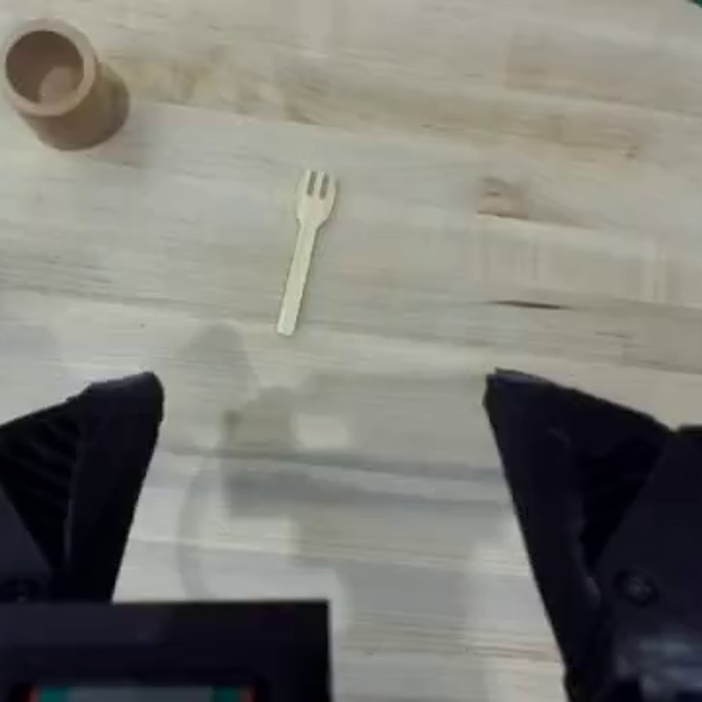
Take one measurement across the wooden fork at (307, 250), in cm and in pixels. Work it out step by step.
Real size ~ 10.8 cm
Edge pixels: (295, 330), (320, 170)
Apparent size = sqrt((320 - 295)**2 + (330 - 170)**2) = 162 px
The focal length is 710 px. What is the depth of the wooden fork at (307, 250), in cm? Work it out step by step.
Depth = focal length * real size / apparent size = 710 * 10.8 / 162 = 47.3 cm
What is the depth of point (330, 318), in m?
0.47
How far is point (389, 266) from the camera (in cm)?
47.6
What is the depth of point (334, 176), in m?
0.48
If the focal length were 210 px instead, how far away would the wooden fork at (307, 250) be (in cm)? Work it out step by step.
Depth = focal length * real size / apparent size = 210 * 10.8 / 162 = 14.0 cm
